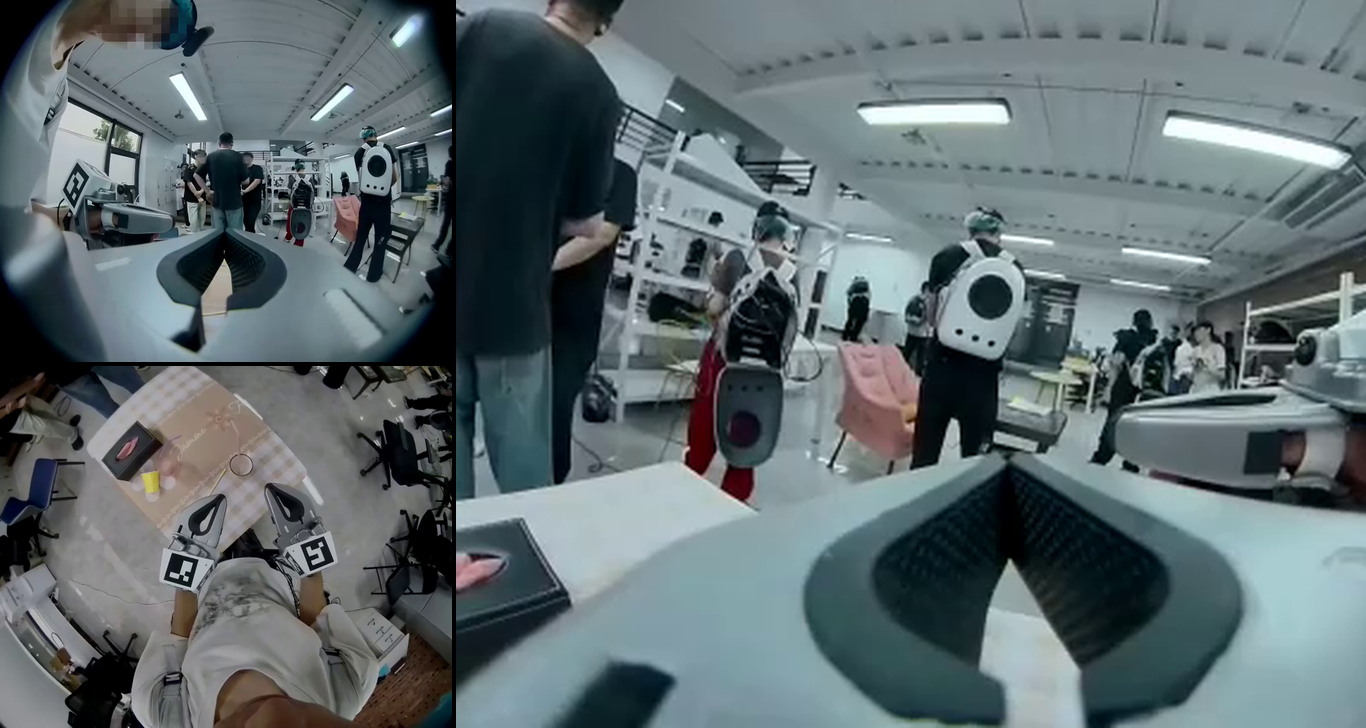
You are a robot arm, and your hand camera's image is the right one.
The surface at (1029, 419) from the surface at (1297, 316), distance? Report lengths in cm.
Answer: 361.7
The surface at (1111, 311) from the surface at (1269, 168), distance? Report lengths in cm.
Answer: 278.9
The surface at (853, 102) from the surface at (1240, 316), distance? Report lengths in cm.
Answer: 548.7
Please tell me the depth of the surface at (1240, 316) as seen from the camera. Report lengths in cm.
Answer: 366.4
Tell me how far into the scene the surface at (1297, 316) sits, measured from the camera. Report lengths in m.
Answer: 2.628
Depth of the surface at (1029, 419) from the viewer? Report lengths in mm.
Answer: 2211
